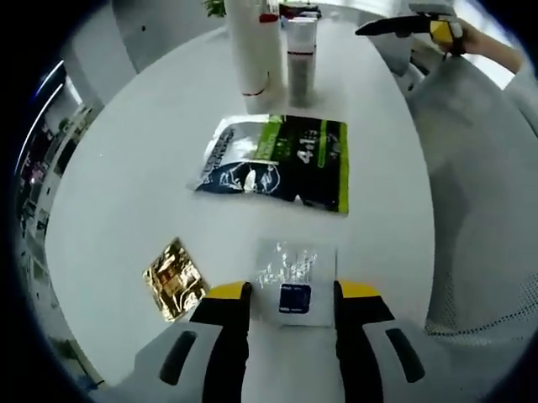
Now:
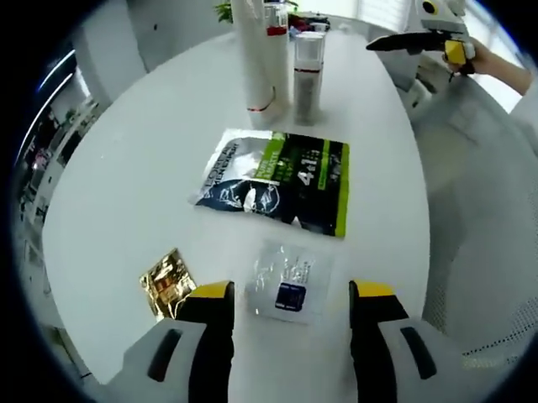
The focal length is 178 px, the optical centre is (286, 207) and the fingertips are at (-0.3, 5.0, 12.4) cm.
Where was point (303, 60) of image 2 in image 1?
[295, 44]
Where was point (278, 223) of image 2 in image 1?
[280, 202]
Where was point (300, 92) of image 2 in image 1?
[295, 75]
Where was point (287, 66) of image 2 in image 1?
[280, 53]
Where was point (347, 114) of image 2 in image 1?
[343, 95]
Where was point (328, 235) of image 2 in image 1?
[331, 211]
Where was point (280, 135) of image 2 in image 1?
[277, 118]
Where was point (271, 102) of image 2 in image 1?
[266, 87]
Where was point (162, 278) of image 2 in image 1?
[165, 270]
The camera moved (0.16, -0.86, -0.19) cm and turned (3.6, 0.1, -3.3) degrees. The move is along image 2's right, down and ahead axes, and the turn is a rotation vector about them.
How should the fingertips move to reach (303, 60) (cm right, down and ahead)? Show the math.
Match in image 1: (295, 44)
Lens distortion: too large to triangulate
Estimated depth ≈ 13.6 cm
Right of the camera ≈ 1.7 cm
Down from the camera ≈ -15.0 cm
From the fingertips = (right, down, depth) − fingertips = (1.7, -15.0, 13.6) − (-0.3, 5.0, 12.4) = (2.0, -20.0, 1.2) cm
Between the fingers? no
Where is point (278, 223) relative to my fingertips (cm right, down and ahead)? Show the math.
Match in image 1: (280, 202)
Lens distortion: small
Corrected for the turn = (280, 202) rotated by (-3.6, -0.1, 3.3) degrees = (280, 213)
Shift in y = 213 − 223 = -10 px
Pixels from centre = 213 − 207 = 6 px
Depth = (focal length × move down − pixels from centre × move ahead) / shift = (178 × (-0.86) − 6 × (-0.19)) / (-10) = (-153.08 − (-1.14)) / (-10) = -151.94 / (-10) = 15.2 cm
Right of the camera = (x − centre x) × depth / focal length = (278 − 286) × 15.2 / 178 = -0.7 cm
Down from the camera = (y − centre y) × depth / focal length = (223 − 207) × 15.2 / 178 = 1.4 cm
From the fingertips = (right, down, depth) − fingertips = (-0.7, 1.4, 15.2) − (-0.3, 5.0, 12.4) = (-0.4, -3.6, 2.8) cm
Between the fingers? no
